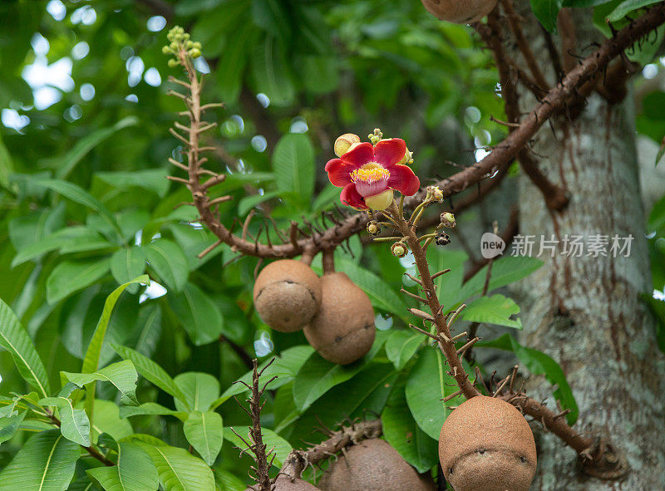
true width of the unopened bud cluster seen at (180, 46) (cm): 5.7
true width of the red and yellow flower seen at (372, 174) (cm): 9.6
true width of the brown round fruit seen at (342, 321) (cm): 10.2
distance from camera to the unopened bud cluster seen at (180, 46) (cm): 149.8
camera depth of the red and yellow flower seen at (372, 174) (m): 1.165
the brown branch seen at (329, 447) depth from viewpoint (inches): 55.5
